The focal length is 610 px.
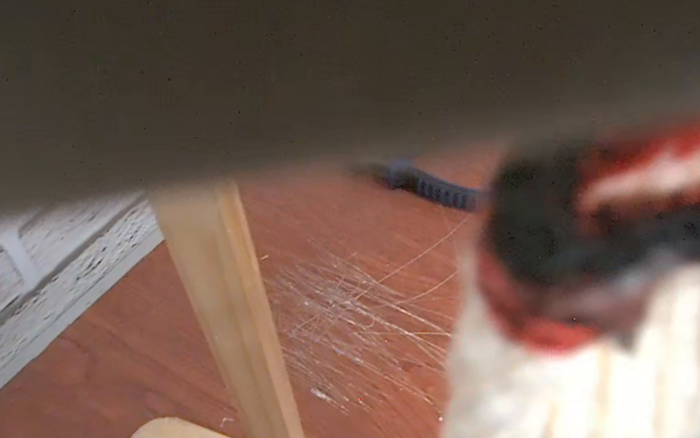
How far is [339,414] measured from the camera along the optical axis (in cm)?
39.4

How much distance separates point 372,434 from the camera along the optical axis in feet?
1.256

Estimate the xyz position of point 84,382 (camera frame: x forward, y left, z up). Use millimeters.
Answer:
(419, 190, -110)

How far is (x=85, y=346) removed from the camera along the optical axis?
0.442m

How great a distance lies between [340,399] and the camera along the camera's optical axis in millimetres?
403

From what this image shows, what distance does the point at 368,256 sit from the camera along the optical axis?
499mm

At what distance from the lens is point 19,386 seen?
419 millimetres

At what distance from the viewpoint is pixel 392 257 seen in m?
0.498

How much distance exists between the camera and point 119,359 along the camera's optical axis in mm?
432

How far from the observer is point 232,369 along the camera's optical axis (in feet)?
0.809
